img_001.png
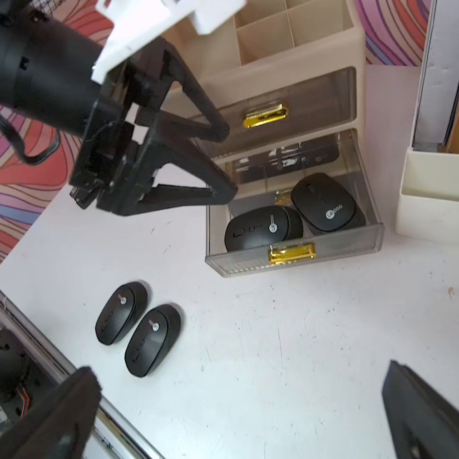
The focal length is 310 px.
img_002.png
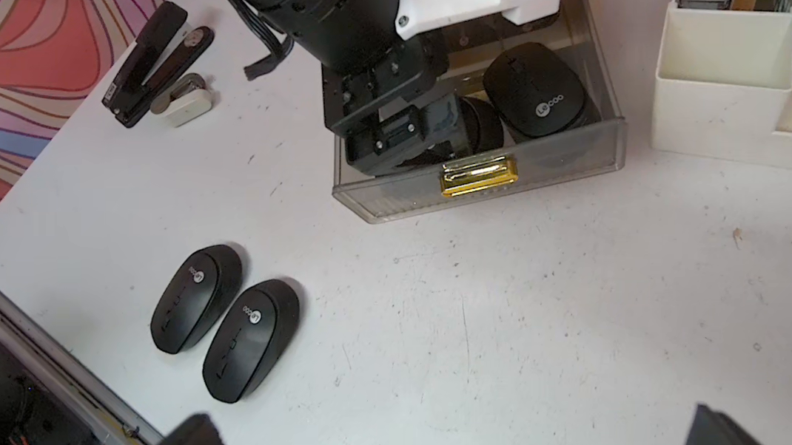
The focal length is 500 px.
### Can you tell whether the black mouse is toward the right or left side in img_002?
Left

